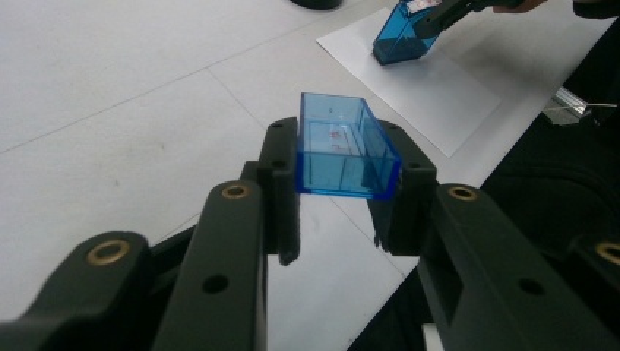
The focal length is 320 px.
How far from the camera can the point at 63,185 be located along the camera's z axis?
0.559 ft

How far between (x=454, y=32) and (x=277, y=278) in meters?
0.314

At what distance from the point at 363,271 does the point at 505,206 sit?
0.143 m

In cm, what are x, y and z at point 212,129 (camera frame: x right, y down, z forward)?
(-6.4, -3.1, 21.0)

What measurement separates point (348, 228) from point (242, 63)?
149 mm

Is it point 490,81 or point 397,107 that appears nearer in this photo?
point 397,107

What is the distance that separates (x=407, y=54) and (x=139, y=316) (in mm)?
283

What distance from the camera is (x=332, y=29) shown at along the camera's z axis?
29.0cm

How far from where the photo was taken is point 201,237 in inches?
2.53

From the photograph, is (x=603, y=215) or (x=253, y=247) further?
(x=603, y=215)

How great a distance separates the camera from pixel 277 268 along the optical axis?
17.6cm

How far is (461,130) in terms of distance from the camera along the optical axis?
10.44 inches

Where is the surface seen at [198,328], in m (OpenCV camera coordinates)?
(-0.016, 0.022, 0.046)

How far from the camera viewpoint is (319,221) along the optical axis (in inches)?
7.70

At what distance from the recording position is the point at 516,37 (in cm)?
36.2

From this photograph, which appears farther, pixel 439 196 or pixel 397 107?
pixel 397 107

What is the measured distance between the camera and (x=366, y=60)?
11.00 inches
